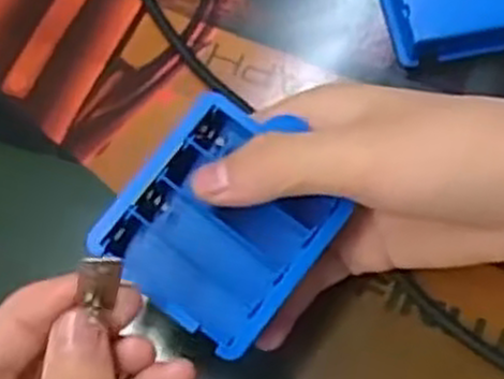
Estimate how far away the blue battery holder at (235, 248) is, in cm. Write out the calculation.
Edge pixels: (304, 121), (155, 307)
True span ≈ 8.1 cm
Span in the image = sqrt((304 - 155)^2 + (307 - 121)^2) = 238 px
Focal length ≈ 860 px
Distance from the camera = focal length * true span / span in the image = 860 * 8.1 / 238 = 29.3 cm
